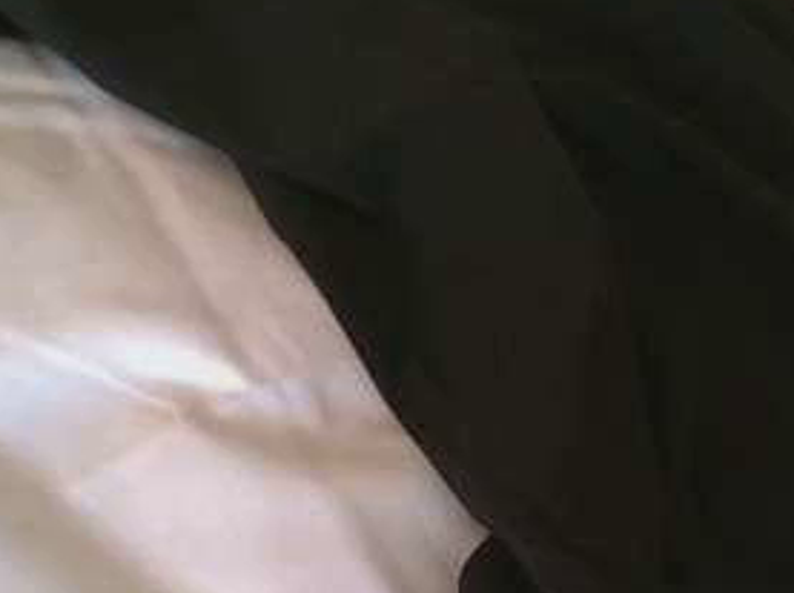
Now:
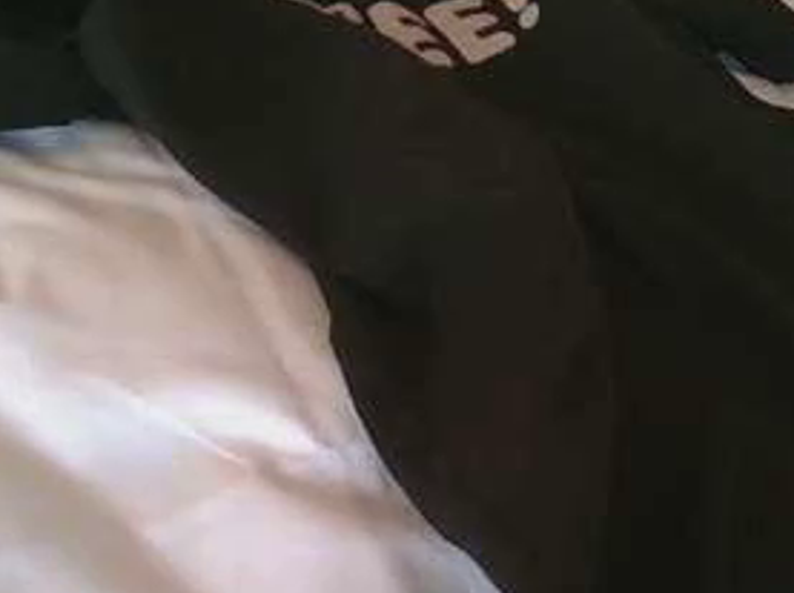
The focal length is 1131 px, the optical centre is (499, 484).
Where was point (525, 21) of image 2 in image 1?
out of view
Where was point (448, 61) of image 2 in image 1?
out of view
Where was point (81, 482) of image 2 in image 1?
out of view
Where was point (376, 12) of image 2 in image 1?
out of view
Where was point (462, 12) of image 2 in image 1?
out of view
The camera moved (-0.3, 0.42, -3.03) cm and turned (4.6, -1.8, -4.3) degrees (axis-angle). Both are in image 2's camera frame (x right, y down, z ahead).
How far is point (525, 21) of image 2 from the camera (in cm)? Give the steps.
Match in image 1: out of view, so can't triangulate
Depth by eye: about 62.0 cm
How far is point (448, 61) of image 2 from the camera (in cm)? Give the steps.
Match in image 1: out of view, so can't triangulate
Depth by eye: about 59.3 cm
